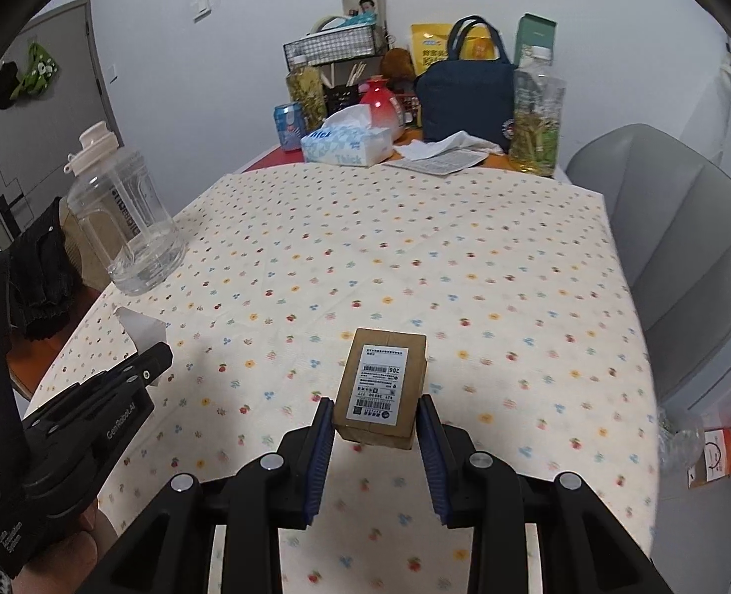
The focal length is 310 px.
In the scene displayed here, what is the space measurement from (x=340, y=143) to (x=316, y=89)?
1.032ft

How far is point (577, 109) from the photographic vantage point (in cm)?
59.8

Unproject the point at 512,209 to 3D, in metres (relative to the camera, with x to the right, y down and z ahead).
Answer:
(0.184, -0.115, 0.345)

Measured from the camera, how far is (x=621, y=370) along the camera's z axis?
17.6cm

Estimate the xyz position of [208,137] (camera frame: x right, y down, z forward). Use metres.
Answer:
(-0.633, -0.658, 1.001)

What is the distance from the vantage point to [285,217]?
15.10 inches

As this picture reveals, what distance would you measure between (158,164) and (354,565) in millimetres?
1687

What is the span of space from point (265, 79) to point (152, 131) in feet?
2.365

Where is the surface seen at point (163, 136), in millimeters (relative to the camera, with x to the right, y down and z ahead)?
(-927, -764, 1042)

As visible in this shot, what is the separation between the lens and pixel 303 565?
11.9 centimetres

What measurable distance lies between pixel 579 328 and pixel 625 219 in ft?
1.473

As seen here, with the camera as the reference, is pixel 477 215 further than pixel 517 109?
No

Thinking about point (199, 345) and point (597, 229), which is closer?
point (199, 345)

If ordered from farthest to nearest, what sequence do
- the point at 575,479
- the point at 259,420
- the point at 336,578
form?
the point at 259,420 → the point at 336,578 → the point at 575,479

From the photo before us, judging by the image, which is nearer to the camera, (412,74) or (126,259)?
(126,259)

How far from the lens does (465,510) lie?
5.7cm

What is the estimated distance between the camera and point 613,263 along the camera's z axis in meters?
0.266

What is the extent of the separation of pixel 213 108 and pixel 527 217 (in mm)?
1151

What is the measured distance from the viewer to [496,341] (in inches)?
8.40

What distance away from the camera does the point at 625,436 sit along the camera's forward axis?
13.9cm

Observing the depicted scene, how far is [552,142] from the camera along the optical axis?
39.1 centimetres

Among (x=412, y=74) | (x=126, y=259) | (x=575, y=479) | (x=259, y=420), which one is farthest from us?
(x=412, y=74)

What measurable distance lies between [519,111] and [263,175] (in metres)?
0.468
